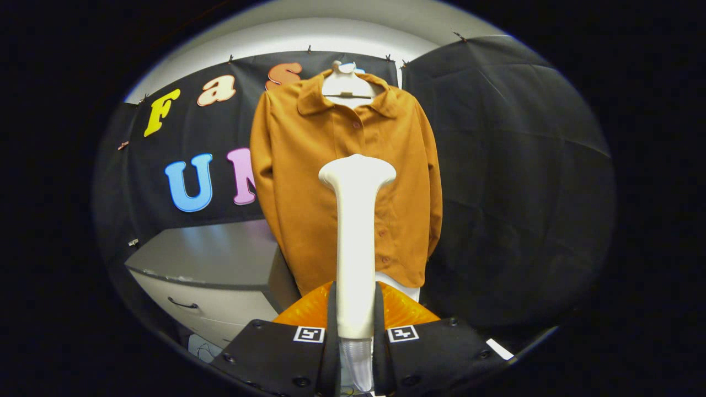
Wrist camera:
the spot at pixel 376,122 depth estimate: 366 mm
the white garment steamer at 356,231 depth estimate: 138 mm
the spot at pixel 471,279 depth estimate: 652 mm
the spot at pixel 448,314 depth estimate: 739 mm
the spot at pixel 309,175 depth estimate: 348 mm
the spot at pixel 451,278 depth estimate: 769 mm
